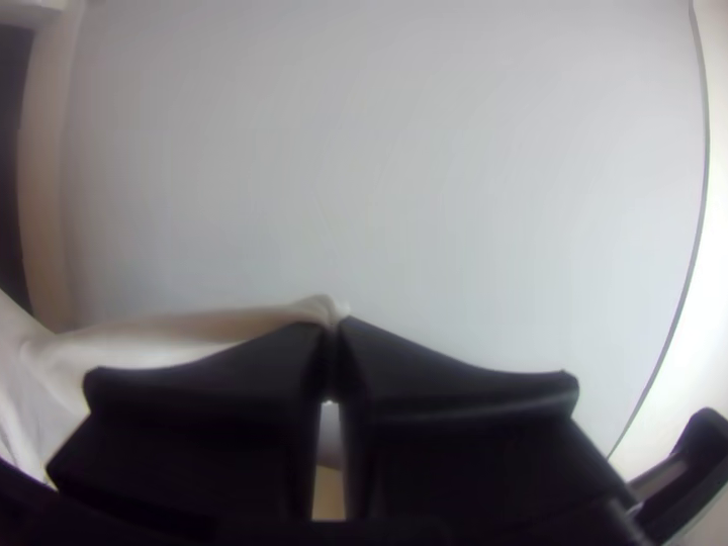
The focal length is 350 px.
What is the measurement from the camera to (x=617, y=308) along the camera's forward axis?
58.3 cm

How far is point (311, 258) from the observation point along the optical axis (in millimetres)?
697

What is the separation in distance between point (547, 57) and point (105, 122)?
1.14 m

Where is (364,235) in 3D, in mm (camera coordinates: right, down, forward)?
(1, -72, 660)

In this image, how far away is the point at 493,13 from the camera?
0.48 m

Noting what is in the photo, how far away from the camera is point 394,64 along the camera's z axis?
555mm

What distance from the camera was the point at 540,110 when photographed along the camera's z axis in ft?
1.71

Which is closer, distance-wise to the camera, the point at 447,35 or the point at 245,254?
the point at 447,35

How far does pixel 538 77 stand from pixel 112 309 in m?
1.30

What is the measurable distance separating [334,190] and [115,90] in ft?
2.44

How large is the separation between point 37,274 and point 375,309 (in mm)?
1538

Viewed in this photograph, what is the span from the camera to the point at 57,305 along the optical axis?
1.05 meters

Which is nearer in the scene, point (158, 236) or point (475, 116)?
point (475, 116)

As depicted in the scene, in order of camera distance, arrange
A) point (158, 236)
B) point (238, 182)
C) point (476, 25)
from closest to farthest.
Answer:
point (476, 25) → point (238, 182) → point (158, 236)

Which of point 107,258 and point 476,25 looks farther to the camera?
point 107,258

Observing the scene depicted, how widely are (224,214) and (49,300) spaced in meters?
1.18

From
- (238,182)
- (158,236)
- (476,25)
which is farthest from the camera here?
(158,236)

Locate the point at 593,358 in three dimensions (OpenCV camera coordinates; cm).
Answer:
(50.0, 20.0, 62.2)

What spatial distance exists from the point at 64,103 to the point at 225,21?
776 millimetres

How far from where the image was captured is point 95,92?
2.375ft

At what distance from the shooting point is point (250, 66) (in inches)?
24.06

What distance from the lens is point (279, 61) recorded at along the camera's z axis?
1.956ft

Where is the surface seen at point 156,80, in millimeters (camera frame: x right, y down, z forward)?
(-527, -482, 667)
